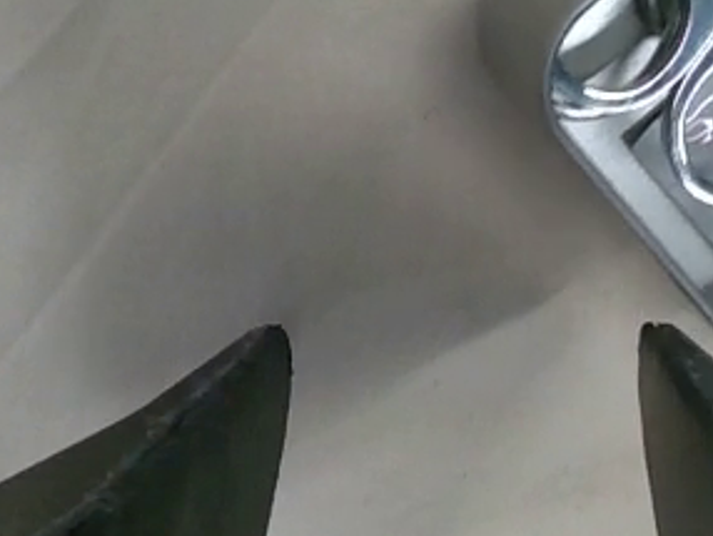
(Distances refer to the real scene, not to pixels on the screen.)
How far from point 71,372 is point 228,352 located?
32 millimetres

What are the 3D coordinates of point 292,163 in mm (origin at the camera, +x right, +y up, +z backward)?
(-9, 16, -146)

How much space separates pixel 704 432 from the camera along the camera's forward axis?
0.100 m

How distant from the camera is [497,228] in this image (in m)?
0.158

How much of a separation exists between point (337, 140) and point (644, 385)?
5.8 centimetres

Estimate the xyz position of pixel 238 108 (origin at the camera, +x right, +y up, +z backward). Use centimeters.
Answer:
(-1.6, 2.3, -14.1)

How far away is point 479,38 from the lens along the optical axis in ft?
0.460

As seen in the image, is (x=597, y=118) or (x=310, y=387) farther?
(x=310, y=387)

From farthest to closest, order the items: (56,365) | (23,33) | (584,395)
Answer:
(584,395)
(56,365)
(23,33)

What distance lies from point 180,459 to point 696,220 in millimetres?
93

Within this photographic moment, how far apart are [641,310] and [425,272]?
43 millimetres

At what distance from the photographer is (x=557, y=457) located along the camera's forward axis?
186mm

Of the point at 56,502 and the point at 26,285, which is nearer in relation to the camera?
the point at 56,502

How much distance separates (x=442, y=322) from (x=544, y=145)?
1.38 inches

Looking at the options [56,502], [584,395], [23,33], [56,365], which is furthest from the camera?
[584,395]

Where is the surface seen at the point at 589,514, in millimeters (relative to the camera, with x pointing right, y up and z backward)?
(47, -50, -196)

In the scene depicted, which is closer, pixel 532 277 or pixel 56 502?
pixel 56 502

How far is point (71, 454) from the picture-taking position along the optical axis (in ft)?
0.339

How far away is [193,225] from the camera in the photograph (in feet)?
0.488

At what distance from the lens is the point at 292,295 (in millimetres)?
158

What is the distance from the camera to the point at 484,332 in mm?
168

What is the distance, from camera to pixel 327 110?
0.469ft

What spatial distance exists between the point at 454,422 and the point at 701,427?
0.079 meters
